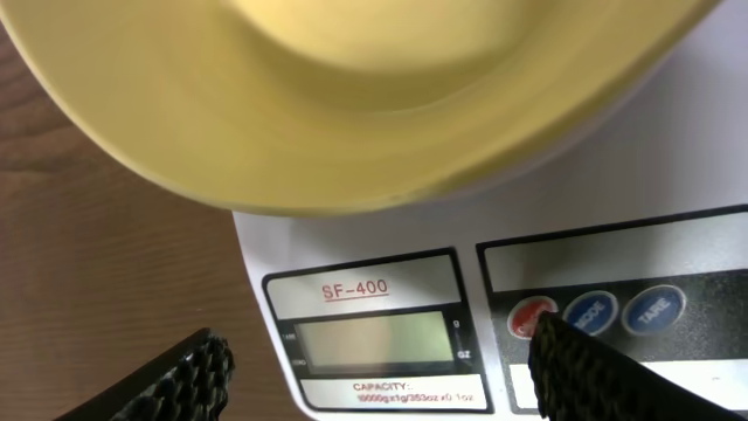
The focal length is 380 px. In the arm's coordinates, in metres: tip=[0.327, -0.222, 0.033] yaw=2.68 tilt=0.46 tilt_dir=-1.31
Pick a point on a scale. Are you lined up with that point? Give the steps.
Scale: at (350, 239)
Spot straight below the gripper: (398, 313)
Offset right in the image ≈ -0.015 m
Offset up in the image ≈ 0.023 m
Image right, in the arm's axes = (cos(yaw), sin(yaw)) = (cos(2.68), sin(2.68)) = (-0.895, 0.445)
Image up, in the arm's axes = (-sin(yaw), cos(yaw)) = (-0.445, -0.895)
Move = offset right × image right + offset up × image up = -0.015 × (-0.895, 0.445) + 0.023 × (-0.445, -0.895) = (0.003, -0.027) m
New position = tip + move = (0.327, -0.222) + (0.003, -0.027) = (0.330, -0.249) m
Distance to move = √(0.003² + (-0.027)²) = 0.027 m
Lined up (within 0.02 m)? 0.027 ≥ 0.02, so no
